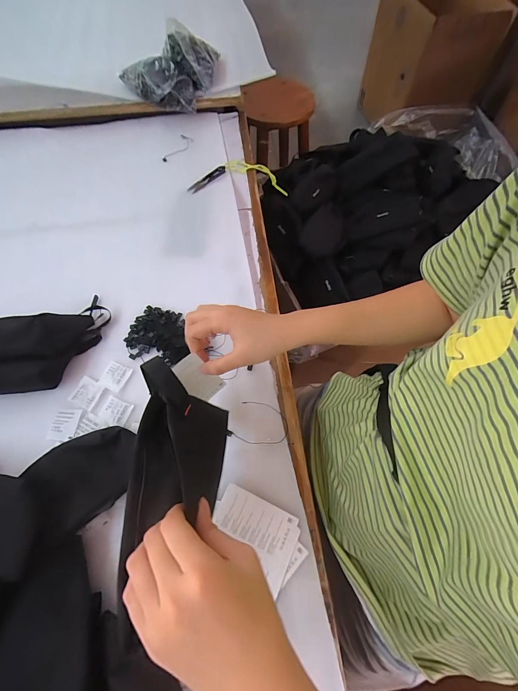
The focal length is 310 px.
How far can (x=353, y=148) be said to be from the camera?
2.765 feet

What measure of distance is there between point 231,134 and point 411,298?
2.009 ft

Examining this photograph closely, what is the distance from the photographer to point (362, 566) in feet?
1.14

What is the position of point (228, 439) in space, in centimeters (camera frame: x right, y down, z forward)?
(-3.9, 12.2, 39.9)

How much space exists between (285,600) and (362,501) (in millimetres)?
132

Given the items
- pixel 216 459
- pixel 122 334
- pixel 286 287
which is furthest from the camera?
pixel 286 287

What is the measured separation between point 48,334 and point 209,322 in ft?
0.85

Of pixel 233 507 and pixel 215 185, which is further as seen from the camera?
pixel 215 185

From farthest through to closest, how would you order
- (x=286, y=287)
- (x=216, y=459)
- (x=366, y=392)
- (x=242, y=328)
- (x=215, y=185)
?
(x=286, y=287), (x=215, y=185), (x=366, y=392), (x=242, y=328), (x=216, y=459)

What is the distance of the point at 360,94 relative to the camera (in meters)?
2.06

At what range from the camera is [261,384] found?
0.44m

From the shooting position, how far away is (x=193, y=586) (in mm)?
179

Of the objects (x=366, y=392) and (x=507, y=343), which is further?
(x=366, y=392)

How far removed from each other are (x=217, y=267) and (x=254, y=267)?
0.06 metres

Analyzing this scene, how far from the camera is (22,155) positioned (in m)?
0.70

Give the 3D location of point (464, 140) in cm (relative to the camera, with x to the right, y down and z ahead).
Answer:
(61.4, -61.0, 91.4)

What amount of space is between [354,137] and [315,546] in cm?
99.8

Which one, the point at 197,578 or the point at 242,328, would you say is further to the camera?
the point at 242,328

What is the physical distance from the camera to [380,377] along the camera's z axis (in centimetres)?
44.4

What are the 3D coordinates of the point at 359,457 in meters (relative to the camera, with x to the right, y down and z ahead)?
(0.114, 0.128, 0.349)

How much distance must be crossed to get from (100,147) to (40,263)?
333mm

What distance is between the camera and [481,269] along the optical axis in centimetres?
27.0

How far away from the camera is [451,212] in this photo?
0.80m
